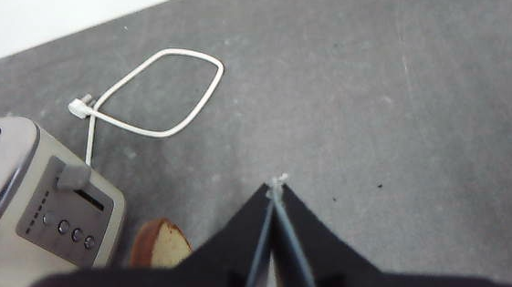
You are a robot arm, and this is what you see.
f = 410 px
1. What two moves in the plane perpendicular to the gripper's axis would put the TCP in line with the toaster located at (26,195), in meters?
Left: 0.231 meters; down: 0.135 meters
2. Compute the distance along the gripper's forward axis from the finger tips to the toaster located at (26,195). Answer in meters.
Around 0.209 meters
